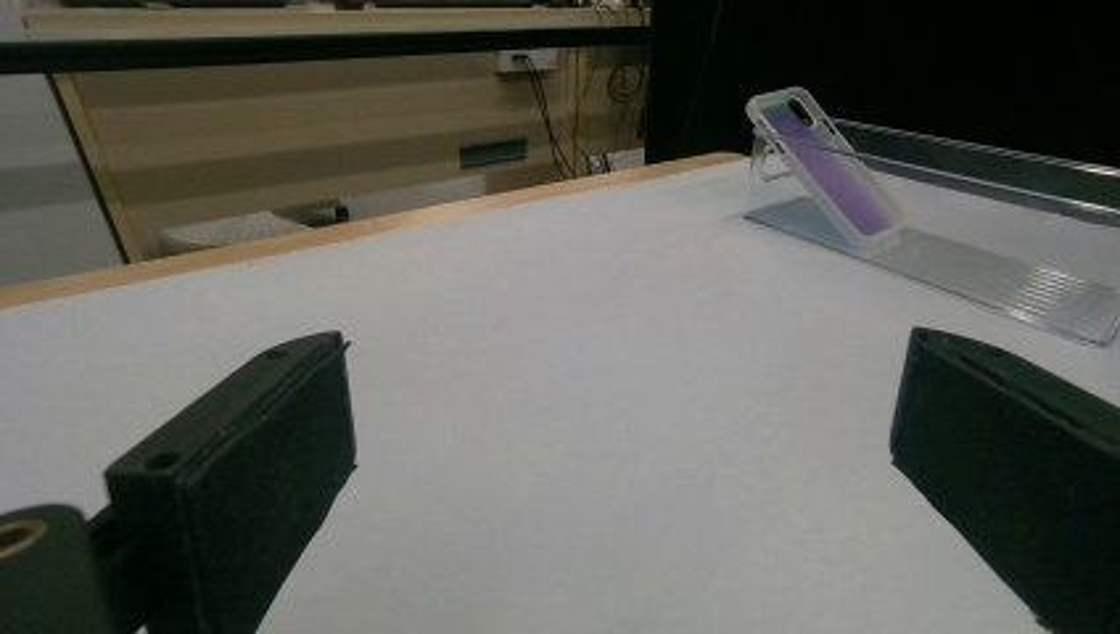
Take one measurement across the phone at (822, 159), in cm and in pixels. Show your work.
Real span ≈ 15.0 cm
Opposite edges: (769, 93), (887, 240)
Span in pixels = √((887 − 769)² + (240 − 93)²) = 189 px
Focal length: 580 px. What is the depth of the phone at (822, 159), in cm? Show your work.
Depth = focal length × real span ÷ span in pixels = 580 × 15.0 ÷ 189 = 46.0 cm
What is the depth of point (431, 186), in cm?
164.4
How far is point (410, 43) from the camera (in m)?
1.062
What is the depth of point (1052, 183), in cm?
37.7
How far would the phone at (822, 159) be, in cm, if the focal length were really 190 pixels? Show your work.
Depth = focal length × real span ÷ span in pixels = 190 × 15.0 ÷ 189 = 15.1 cm
